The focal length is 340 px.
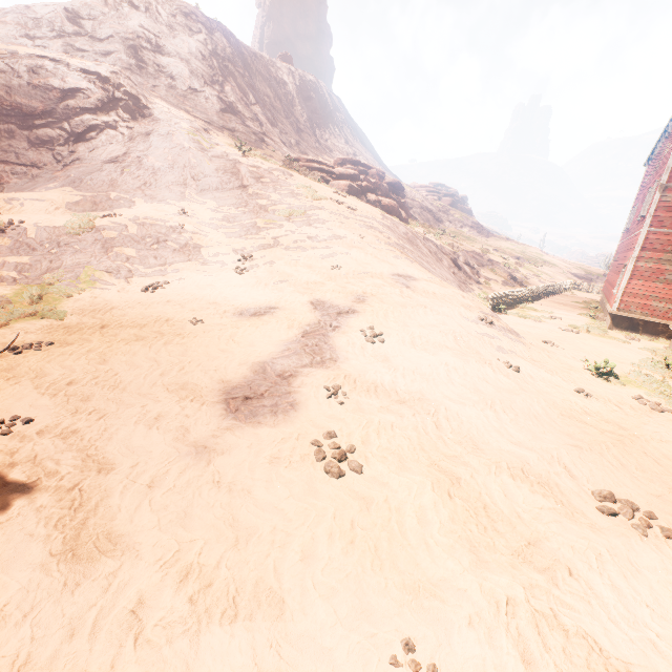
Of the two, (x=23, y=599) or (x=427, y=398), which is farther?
(x=427, y=398)

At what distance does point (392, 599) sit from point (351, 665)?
64 centimetres

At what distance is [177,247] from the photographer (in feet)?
41.4

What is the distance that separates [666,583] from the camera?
11.6 feet

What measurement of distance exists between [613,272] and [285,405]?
2772 cm

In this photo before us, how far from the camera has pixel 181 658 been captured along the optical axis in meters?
2.45

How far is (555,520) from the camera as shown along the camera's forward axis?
417 centimetres

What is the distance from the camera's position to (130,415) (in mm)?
5078

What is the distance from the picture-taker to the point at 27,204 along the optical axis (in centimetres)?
1327

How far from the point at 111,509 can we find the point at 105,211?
1494 cm

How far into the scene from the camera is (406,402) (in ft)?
20.3

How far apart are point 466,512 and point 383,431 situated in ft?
5.42

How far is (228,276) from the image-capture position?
1136 centimetres

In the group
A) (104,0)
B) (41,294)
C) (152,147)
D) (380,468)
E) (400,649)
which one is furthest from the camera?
(104,0)

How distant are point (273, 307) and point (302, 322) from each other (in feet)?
3.99

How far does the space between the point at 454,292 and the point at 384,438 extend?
8898mm

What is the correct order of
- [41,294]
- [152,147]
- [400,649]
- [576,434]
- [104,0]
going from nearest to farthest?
[400,649] < [576,434] < [41,294] < [152,147] < [104,0]

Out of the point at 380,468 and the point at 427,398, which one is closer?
the point at 380,468

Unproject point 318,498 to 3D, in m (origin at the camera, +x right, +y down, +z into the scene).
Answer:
(-0.21, 1.95, 4.04)

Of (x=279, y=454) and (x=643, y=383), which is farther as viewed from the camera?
(x=643, y=383)

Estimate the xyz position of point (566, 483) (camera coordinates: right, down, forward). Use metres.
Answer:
(3.33, 2.13, 4.85)

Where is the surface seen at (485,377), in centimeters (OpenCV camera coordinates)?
(338, 94, 759)

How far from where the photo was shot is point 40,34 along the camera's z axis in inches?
1000
